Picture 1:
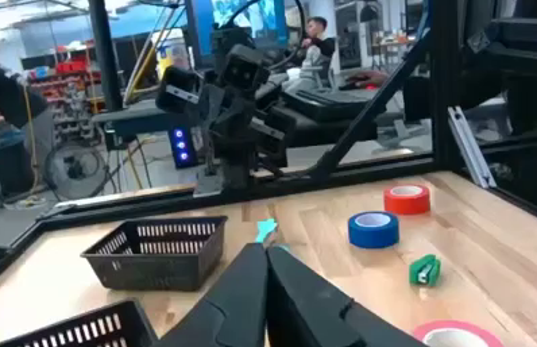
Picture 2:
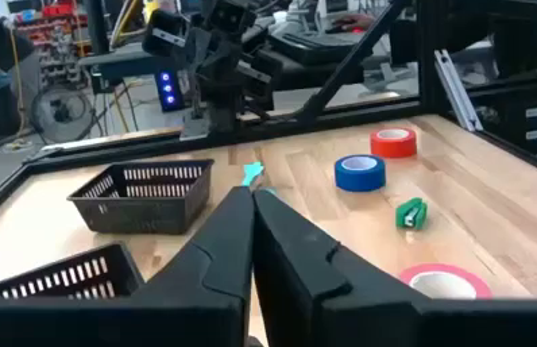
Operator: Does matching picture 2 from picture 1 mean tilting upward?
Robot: no
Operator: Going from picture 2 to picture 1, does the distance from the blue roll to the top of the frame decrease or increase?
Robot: increase
